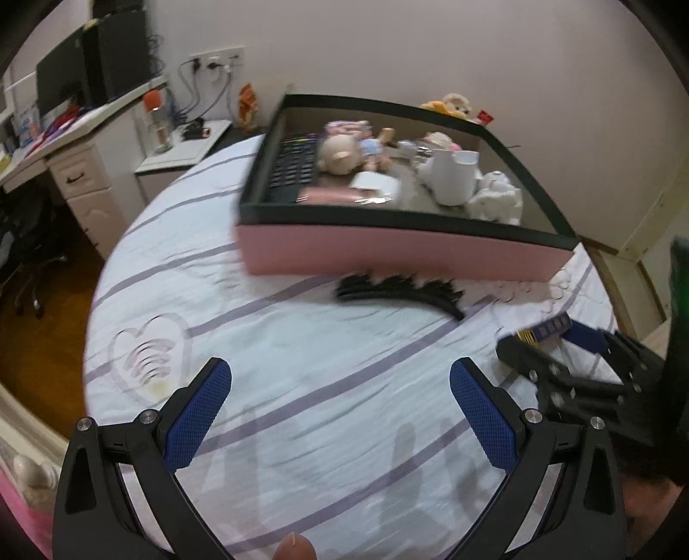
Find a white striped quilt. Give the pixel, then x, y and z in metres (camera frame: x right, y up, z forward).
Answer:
[302, 345], at (-0.021, -0.036, 0.151)

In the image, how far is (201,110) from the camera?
2.897 feet

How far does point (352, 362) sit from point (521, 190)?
26.6 cm

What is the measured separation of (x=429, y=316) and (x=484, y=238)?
6.6 centimetres

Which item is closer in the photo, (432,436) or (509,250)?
(432,436)

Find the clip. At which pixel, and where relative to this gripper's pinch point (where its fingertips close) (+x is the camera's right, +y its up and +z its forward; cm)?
(401, 293), offset (4.2, 2.8, 4.2)

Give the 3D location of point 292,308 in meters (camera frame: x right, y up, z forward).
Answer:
(-0.029, -0.016, 0.164)

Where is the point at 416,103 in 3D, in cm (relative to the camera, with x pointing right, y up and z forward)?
(34.1, 77.9, 92.2)

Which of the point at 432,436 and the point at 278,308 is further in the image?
the point at 278,308

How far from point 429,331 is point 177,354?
16.0 centimetres

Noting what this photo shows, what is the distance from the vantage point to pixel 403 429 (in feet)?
0.42

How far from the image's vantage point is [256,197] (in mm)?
175

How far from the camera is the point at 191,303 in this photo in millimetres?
155

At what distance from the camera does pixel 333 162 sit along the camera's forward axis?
224 mm

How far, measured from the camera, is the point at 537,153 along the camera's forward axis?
1027 mm

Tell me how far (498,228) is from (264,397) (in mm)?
179

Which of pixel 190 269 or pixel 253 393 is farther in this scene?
pixel 190 269

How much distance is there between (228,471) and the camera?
103 mm

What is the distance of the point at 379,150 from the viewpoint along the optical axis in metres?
0.24
